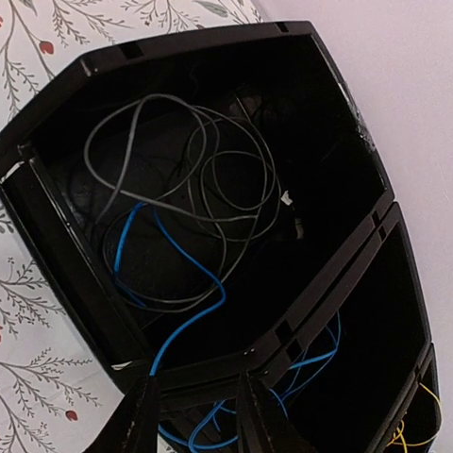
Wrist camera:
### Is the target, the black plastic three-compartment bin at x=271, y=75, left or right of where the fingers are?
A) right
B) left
A

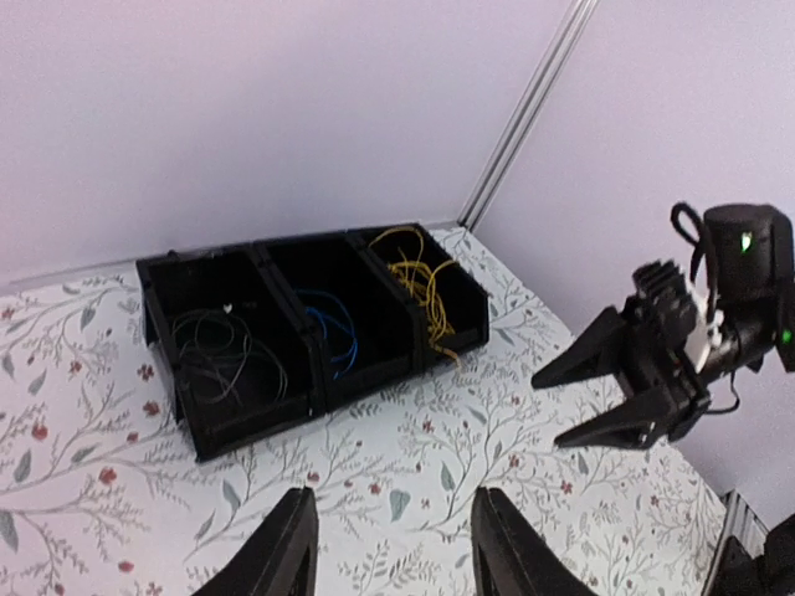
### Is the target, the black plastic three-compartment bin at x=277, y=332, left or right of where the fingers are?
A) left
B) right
A

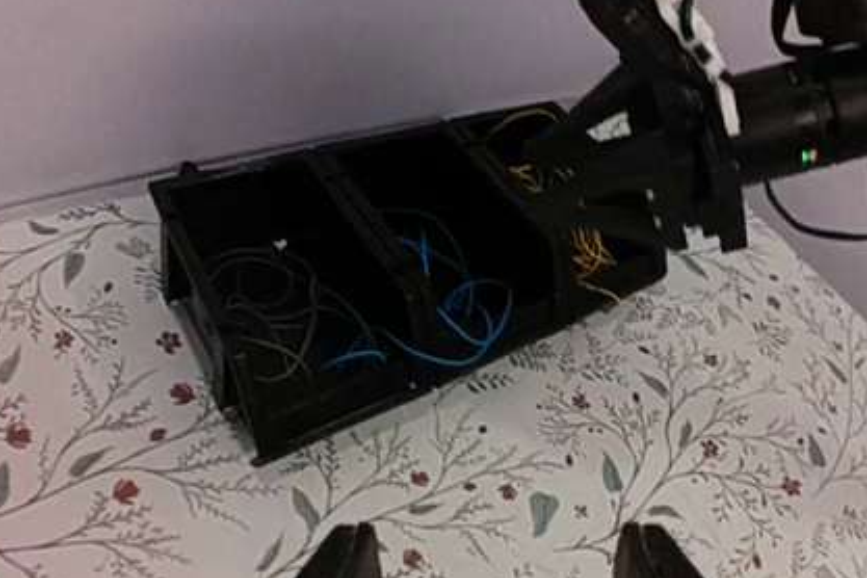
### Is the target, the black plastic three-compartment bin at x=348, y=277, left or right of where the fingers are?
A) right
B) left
B

